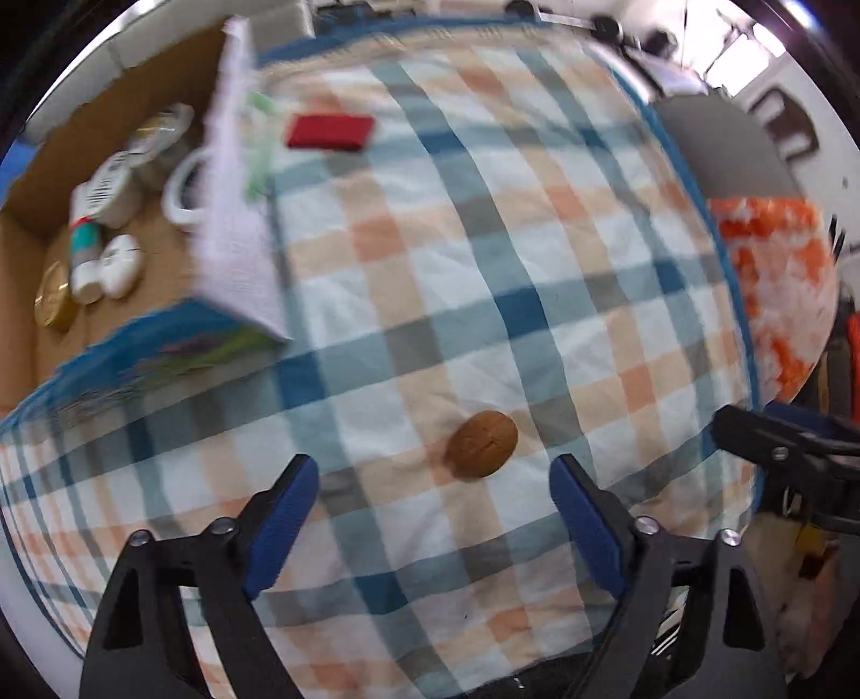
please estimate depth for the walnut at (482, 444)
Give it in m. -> I'd estimate 0.176 m.
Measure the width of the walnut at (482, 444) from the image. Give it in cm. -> Close to 3.3 cm.
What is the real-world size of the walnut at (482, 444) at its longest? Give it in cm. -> 4.7 cm end to end.
